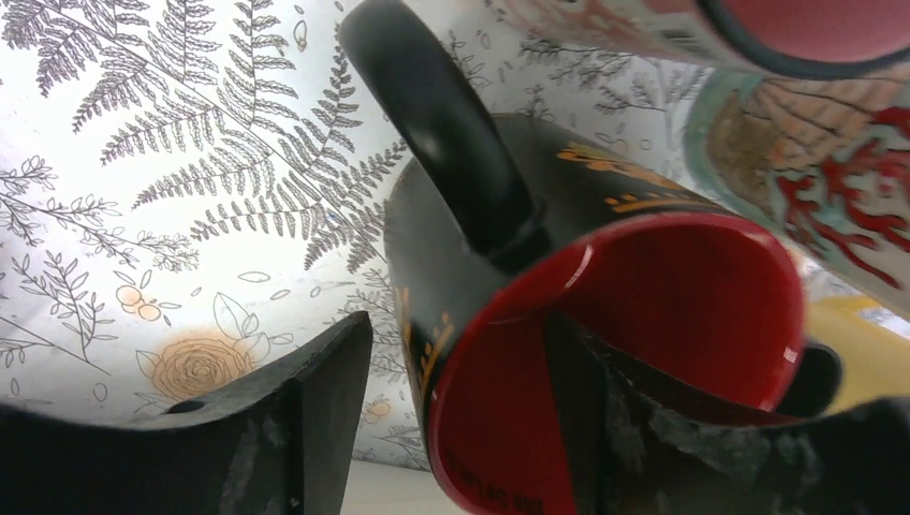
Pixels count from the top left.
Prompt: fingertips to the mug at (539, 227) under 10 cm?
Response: Yes

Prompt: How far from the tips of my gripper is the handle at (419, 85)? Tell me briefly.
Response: 8.2 cm, roughly.

